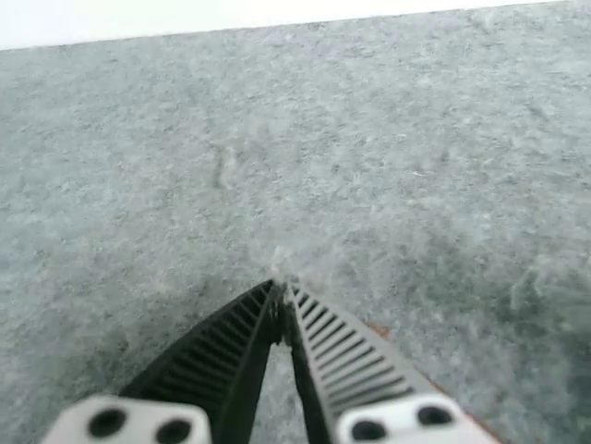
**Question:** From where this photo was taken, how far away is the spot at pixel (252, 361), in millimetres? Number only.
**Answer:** 100

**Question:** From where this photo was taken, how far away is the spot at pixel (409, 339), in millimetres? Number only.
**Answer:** 188

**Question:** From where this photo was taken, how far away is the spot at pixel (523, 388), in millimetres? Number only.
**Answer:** 170

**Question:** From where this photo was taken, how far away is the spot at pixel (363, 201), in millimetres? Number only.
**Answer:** 243

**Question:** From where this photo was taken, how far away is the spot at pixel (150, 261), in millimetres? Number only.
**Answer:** 233

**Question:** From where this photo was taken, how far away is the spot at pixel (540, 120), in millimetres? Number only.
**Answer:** 271

